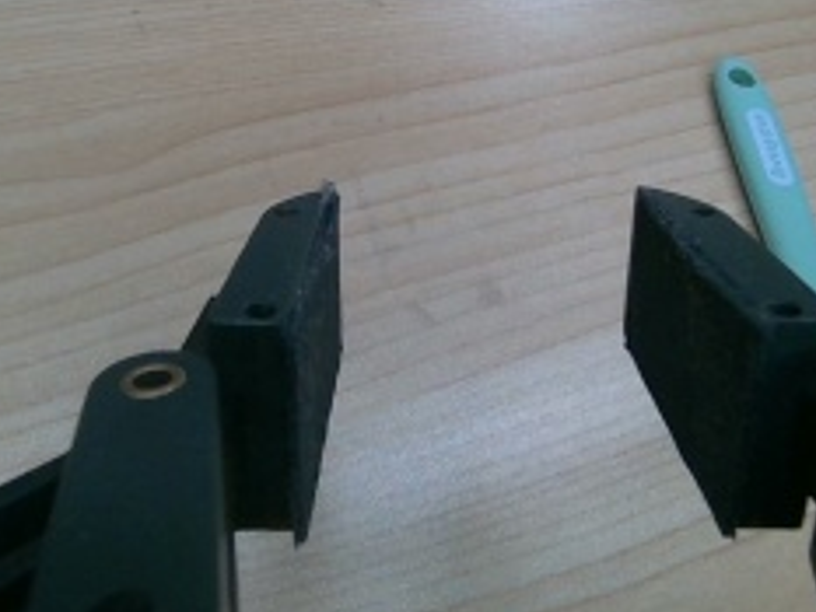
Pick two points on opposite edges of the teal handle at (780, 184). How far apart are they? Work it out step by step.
Physical size ~ 1.4 cm
Endpoints: (747, 196), (800, 178)
Apparent size = sqrt((800 - 747)**2 + (196 - 178)**2) = 56 px
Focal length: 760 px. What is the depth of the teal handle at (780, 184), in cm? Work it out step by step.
Distance from the camera = focal length * physical size / apparent size = 760 * 1.4 / 56 = 19.0 cm
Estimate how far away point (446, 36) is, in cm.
20.7
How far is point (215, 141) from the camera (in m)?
0.178
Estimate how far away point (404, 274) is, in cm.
16.5
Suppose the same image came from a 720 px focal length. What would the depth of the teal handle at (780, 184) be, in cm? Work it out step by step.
Distance from the camera = focal length * physical size / apparent size = 720 * 1.4 / 56 = 18.0 cm
